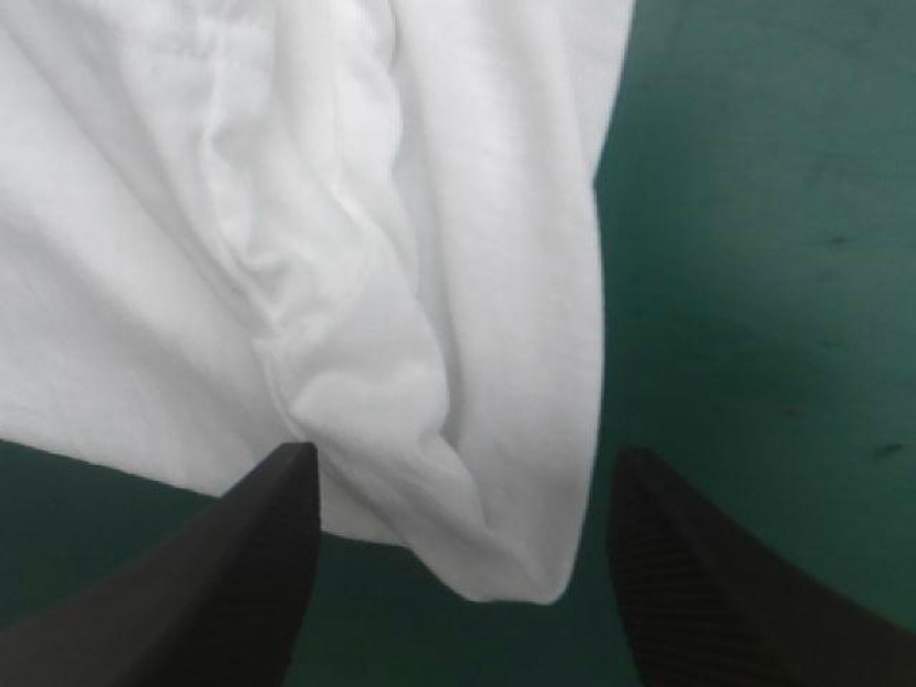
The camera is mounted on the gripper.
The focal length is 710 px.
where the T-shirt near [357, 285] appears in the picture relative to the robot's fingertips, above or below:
above
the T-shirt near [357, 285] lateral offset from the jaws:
left 1.9 cm
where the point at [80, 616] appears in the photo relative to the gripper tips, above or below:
below
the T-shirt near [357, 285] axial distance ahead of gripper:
1.9 cm
